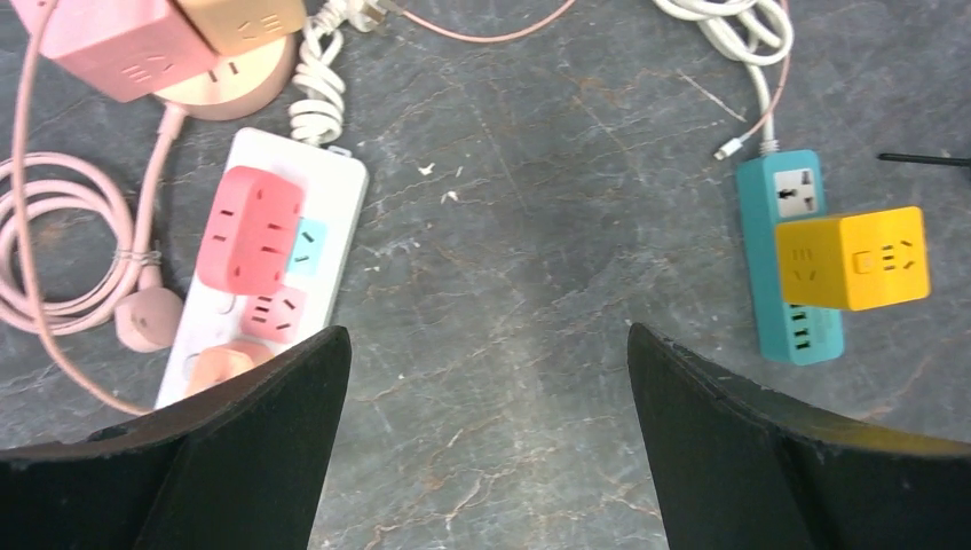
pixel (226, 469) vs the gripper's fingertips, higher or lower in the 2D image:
Lower.
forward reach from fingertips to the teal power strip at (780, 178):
20.3 cm.
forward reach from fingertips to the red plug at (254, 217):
9.9 cm.
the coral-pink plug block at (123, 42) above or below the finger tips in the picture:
Above.
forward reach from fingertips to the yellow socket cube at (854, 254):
12.0 cm.
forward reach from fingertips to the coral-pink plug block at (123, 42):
15.6 cm.
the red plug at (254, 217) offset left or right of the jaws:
Left by 11.6 cm.
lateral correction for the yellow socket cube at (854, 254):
Right.
